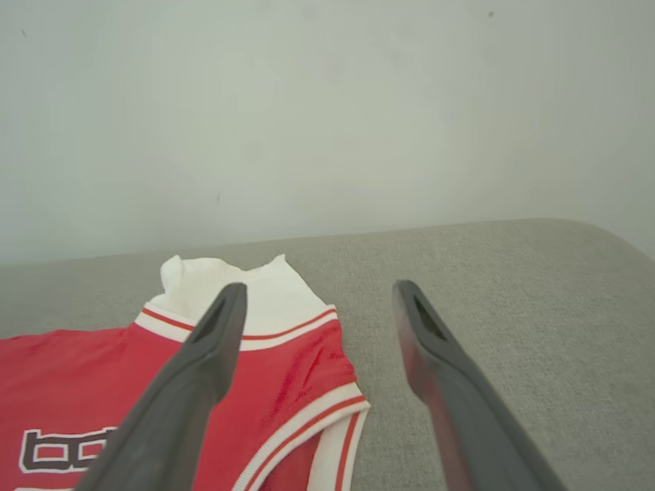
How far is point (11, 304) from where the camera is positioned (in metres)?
0.353

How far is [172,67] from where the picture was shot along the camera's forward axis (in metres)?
0.479

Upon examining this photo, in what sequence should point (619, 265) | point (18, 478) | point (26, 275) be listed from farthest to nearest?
point (26, 275) → point (619, 265) → point (18, 478)

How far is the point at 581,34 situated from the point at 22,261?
885 mm

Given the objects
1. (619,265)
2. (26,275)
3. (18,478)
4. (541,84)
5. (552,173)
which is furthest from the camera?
(552,173)

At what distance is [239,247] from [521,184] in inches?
15.97

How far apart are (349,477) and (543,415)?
11.8 cm

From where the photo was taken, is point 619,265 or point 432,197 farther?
point 432,197

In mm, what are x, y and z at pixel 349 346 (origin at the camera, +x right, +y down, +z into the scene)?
(16, 72, 256)

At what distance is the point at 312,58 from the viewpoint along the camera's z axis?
471mm

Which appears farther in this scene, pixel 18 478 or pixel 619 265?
pixel 619 265

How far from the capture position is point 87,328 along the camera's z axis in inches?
11.88

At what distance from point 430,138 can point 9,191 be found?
629mm

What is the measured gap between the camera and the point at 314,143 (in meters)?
0.517

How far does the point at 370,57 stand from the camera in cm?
46.8

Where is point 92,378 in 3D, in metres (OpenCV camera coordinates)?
(-0.163, 0.092, 0.245)

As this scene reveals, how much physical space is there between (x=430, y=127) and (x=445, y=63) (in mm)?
75

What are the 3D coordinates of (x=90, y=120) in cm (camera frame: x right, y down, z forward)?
(-32.1, -16.9, 51.1)

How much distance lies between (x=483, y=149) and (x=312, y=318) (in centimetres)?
38.4

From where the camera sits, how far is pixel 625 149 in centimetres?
50.2

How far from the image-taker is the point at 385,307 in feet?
0.959

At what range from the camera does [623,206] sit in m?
0.539

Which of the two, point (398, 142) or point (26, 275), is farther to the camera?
point (398, 142)
